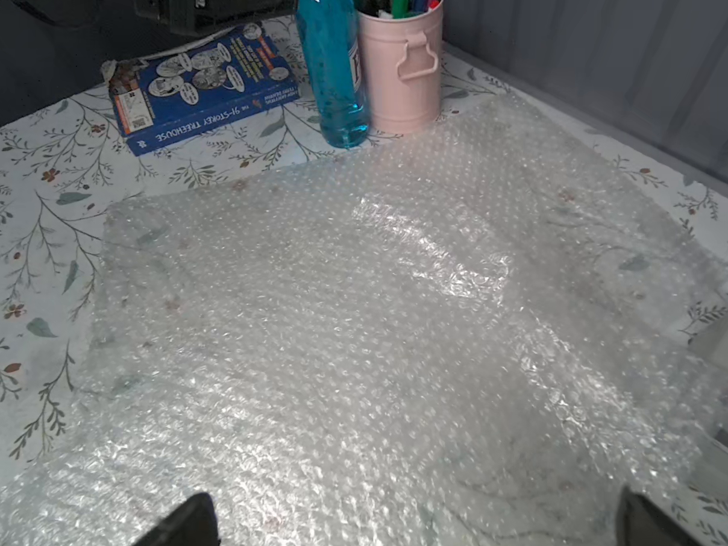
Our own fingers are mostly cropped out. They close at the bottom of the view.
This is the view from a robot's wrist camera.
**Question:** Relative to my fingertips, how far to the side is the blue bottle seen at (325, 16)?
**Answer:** 8.5 cm to the left

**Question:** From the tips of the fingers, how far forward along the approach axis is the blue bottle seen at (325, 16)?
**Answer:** 33.8 cm

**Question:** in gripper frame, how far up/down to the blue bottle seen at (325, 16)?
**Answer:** 12.5 cm up

